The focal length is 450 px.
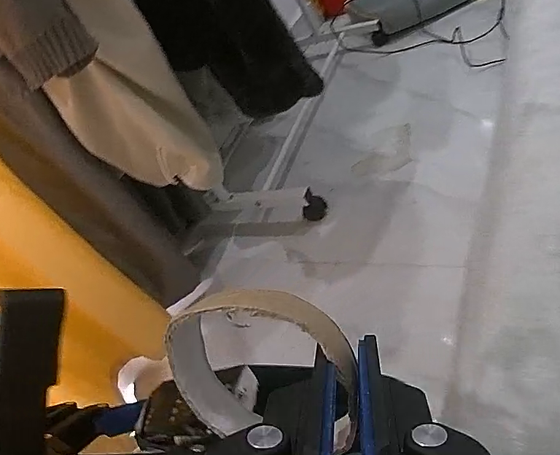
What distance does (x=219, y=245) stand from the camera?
962mm

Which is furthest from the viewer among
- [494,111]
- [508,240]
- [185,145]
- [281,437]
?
[494,111]

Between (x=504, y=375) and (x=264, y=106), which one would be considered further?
(x=264, y=106)

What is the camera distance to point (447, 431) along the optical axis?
74mm

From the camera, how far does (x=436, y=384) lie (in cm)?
56.1

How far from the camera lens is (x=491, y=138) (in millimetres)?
787

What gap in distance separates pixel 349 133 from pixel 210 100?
13.91 inches

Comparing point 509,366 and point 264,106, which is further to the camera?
point 264,106

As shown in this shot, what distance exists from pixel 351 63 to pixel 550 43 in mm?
1018

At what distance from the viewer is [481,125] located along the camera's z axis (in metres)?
0.82

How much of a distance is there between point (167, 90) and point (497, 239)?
475 mm

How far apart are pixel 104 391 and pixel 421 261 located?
0.62 meters

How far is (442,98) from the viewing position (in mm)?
930

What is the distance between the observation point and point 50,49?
357mm

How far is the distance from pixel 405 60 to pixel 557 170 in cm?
101.7

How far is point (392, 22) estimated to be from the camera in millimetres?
1162

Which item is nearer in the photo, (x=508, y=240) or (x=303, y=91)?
(x=508, y=240)

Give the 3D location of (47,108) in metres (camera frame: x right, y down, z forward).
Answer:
(-0.354, -0.175, 0.591)

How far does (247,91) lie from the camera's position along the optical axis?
62.6 centimetres

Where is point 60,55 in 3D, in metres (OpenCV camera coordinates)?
(-0.211, -0.158, 0.362)

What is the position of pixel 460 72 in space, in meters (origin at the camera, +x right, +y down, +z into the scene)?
(0.419, -0.373, 0.958)

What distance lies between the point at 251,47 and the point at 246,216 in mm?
448

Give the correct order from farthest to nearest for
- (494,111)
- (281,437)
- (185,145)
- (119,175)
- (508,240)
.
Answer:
(494,111), (119,175), (185,145), (508,240), (281,437)
